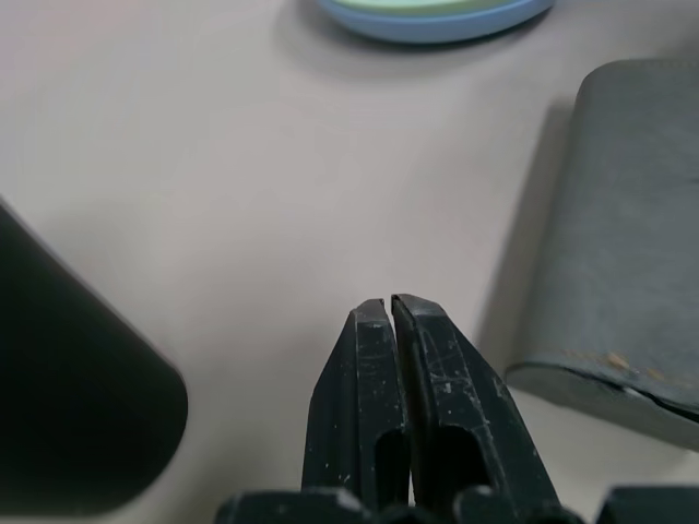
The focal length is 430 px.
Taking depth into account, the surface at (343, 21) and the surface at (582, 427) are 24.1 cm apart.
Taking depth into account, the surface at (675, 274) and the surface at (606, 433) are 4.7 cm apart.
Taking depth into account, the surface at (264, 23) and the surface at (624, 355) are 30.1 cm apart.
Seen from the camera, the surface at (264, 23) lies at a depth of 29.7 cm.
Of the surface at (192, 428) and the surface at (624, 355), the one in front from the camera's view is the surface at (624, 355).
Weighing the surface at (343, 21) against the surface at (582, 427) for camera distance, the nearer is the surface at (582, 427).
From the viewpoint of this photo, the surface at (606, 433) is 11.8 cm away.
